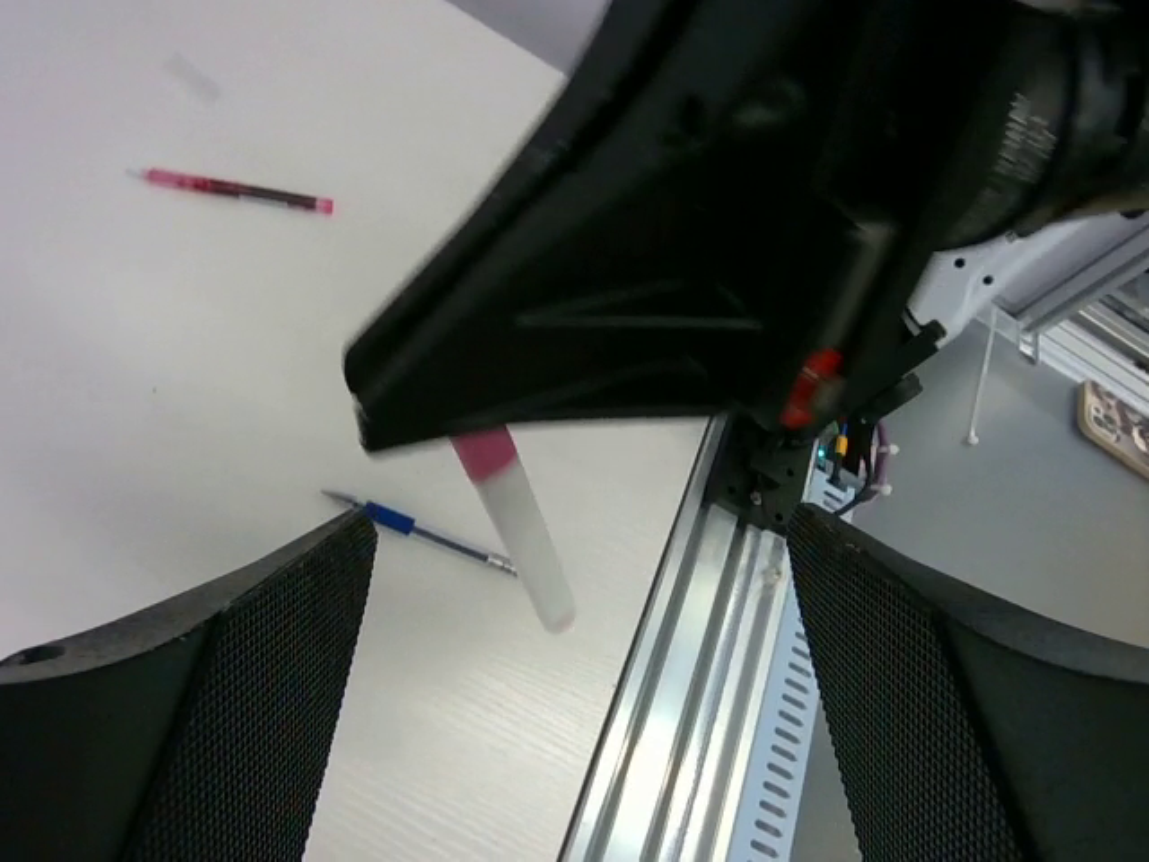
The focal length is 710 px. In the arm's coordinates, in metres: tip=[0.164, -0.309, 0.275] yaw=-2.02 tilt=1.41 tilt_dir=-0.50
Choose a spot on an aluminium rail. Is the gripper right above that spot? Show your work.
Aluminium rail: pixel (719, 683)
Where the gripper would land: (412, 710)
Error right in the image ≈ 0.187 m
Error up in the image ≈ 0.026 m
Image right, in the arm's axes = (cos(yaw), sin(yaw)) = (cos(-2.02), sin(-2.02)) = (-0.434, -0.901)
Image up, in the arm's axes = (-sin(yaw), cos(yaw)) = (0.901, -0.434)
Move = error right × image right + error up × image up = 0.187 × (-0.434, -0.901) + 0.026 × (0.901, -0.434) = (-0.058, -0.180) m
Goal = tip + move = (0.164, -0.309) + (-0.058, -0.180) = (0.106, -0.489) m
Distance to move = √((-0.058)² + (-0.180)²) = 0.189 m
Lined up (within 0.02 m)? 0.189 ≥ 0.02, so no
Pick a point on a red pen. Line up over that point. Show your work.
Red pen: pixel (236, 189)
Where the gripper would land: (412, 710)
Error right in the image ≈ -0.156 m
Error up in the image ≈ 0.313 m
Image right, in the arm's axes = (cos(yaw), sin(yaw)) = (cos(-2.02), sin(-2.02)) = (-0.434, -0.901)
Image up, in the arm's axes = (-sin(yaw), cos(yaw)) = (0.901, -0.434)
Move = error right × image right + error up × image up = -0.156 × (-0.434, -0.901) + 0.313 × (0.901, -0.434) = (0.350, 0.005) m
Goal = tip + move = (0.164, -0.309) + (0.350, 0.005) = (0.514, -0.304) m
Distance to move = √(0.350² + 0.005²) = 0.350 m
Lined up before the move (within 0.02 m)? 0.350 ≥ 0.02, so no
